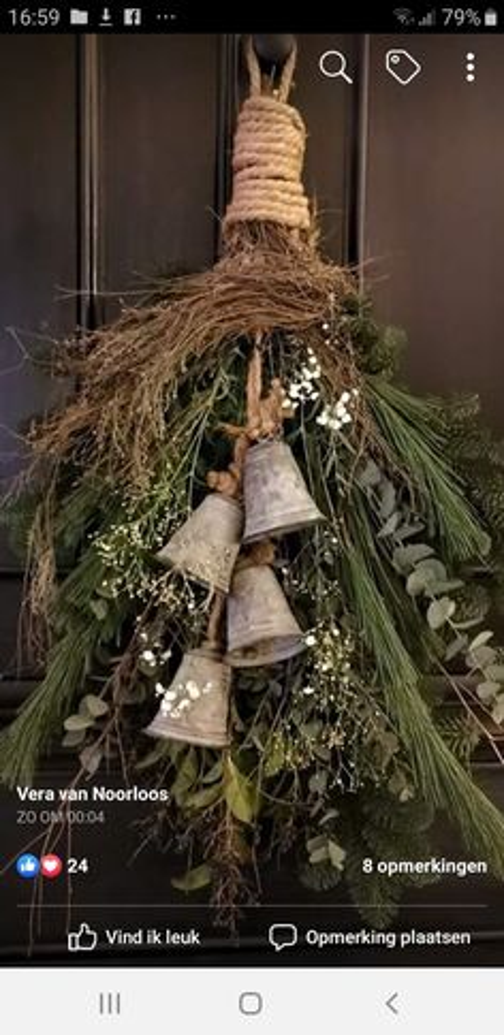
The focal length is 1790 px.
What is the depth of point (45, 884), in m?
1.50
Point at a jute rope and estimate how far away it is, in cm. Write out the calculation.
Location: (268, 156)
Edge pixels: (250, 41), (270, 220)
Size in pixels = sqrt((270 - 250)**2 + (220 - 41)**2) = 180 px
Actual size ~ 15.0 cm
Depth = focal length * actual size / size in pixels = 1790 * 15.0 / 180 = 149.2 cm
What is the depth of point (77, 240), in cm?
155.0
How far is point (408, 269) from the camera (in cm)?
155.8
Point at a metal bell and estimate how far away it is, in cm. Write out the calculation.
Location: (259, 619)
Edge pixels: (253, 568), (268, 664)
Size in pixels = sqrt((268 - 253)**2 + (664 - 568)**2) = 97 px
Actual size ~ 7.7 cm
Depth = focal length * actual size / size in pixels = 1790 * 7.7 / 97 = 142.1 cm
